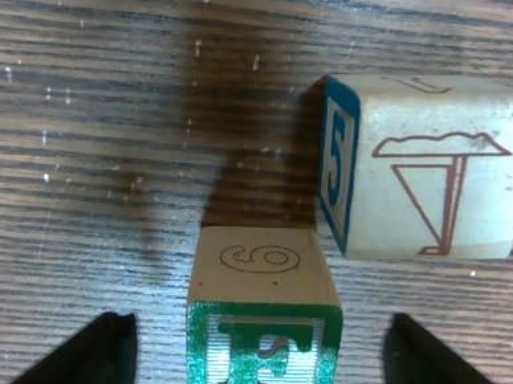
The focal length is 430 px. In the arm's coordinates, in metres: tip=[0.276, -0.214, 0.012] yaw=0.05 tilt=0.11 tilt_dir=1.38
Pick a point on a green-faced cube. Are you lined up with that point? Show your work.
Green-faced cube: pixel (263, 297)
Going straight down, the gripper lands at: (240, 338)
Error right in the image ≈ 0.004 m
Error up in the image ≈ 0.017 m
Image right, in the arm's axes = (cos(yaw), sin(yaw)) = (cos(0.05), sin(0.05)) = (0.999, 0.050)
Image up, in the arm's axes = (-sin(yaw), cos(yaw)) = (-0.050, 0.999)
Move = error right × image right + error up × image up = 0.004 × (0.999, 0.050) + 0.017 × (-0.050, 0.999) = (0.003, 0.017) m
Goal = tip + move = (0.276, -0.214) + (0.003, 0.017) = (0.279, -0.197) m
Distance to move = √(0.003² + 0.017²) = 0.017 m
Lined up (within 0.02 m)? 0.017 < 0.02, so yes
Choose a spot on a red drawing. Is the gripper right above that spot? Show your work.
Red drawing: pixel (457, 146)
Going straight down, the gripper lands at: (240, 338)
Error right in the image ≈ 0.034 m
Error up in the image ≈ 0.047 m
Image right, in the arm's axes = (cos(yaw), sin(yaw)) = (cos(0.05), sin(0.05)) = (0.999, 0.050)
Image up, in the arm's axes = (-sin(yaw), cos(yaw)) = (-0.050, 0.999)
Move = error right × image right + error up × image up = 0.034 × (0.999, 0.050) + 0.047 × (-0.050, 0.999) = (0.032, 0.049) m
Goal = tip + move = (0.276, -0.214) + (0.032, 0.049) = (0.308, -0.165) m
Distance to move = √(0.032² + 0.049²) = 0.059 m
Lined up (within 0.02 m)? 0.059 ≥ 0.02, so no
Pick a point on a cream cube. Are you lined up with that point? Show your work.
Cream cube: pixel (434, 137)
Going straight down, the gripper lands at: (240, 338)
Error right in the image ≈ 0.030 m
Error up in the image ≈ 0.049 m
Image right, in the arm's axes = (cos(yaw), sin(yaw)) = (cos(0.05), sin(0.05)) = (0.999, 0.050)
Image up, in the arm's axes = (-sin(yaw), cos(yaw)) = (-0.050, 0.999)
Move = error right × image right + error up × image up = 0.030 × (0.999, 0.050) + 0.049 × (-0.050, 0.999) = (0.028, 0.050) m
Goal = tip + move = (0.276, -0.214) + (0.028, 0.050) = (0.304, -0.164) m
Distance to move = √(0.028² + 0.050²) = 0.057 m
Lined up (within 0.02 m)? 0.057 ≥ 0.02, so no
